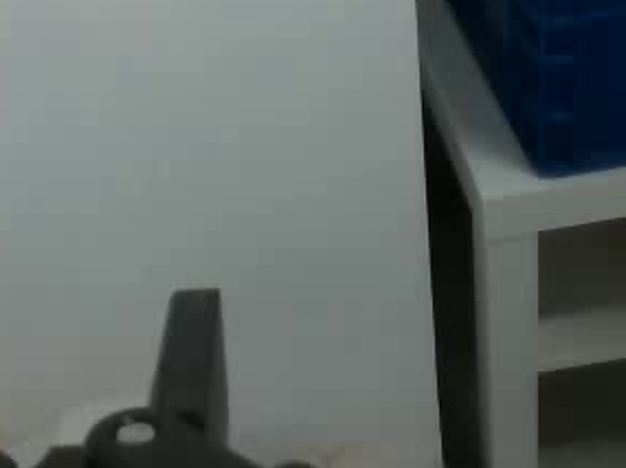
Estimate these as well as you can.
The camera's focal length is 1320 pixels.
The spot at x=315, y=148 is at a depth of 4 feet.
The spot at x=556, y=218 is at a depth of 4 feet.
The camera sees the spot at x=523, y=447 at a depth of 5 feet.
